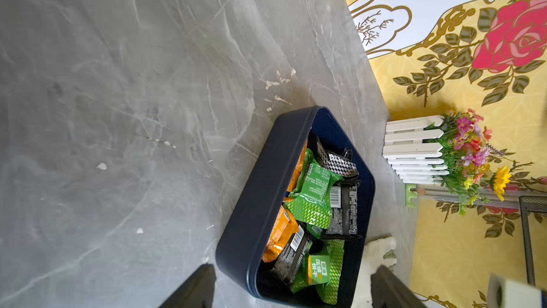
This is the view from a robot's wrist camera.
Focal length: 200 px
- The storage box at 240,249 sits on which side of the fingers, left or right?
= left
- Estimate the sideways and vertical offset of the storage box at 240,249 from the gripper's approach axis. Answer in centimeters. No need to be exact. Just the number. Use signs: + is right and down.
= (-4, 5)
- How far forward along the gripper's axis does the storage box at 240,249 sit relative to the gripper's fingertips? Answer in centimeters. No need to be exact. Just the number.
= 6
